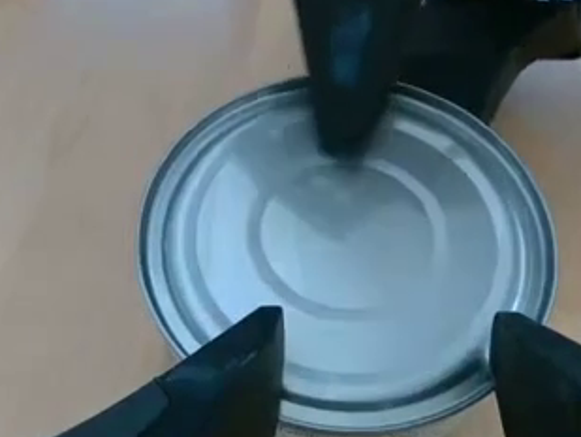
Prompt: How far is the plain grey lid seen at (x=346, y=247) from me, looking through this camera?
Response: 12.2 centimeters

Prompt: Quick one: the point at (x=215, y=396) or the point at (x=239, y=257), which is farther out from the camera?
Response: the point at (x=239, y=257)

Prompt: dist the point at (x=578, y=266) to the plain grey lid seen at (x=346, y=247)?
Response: 12.1 centimeters

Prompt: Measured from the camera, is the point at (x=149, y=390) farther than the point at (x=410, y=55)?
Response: no

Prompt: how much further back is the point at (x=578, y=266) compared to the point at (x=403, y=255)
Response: 8.3 centimeters

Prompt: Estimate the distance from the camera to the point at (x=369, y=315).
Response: 11.4 centimeters

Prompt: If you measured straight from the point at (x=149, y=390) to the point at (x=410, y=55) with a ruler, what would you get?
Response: 15.4 centimeters

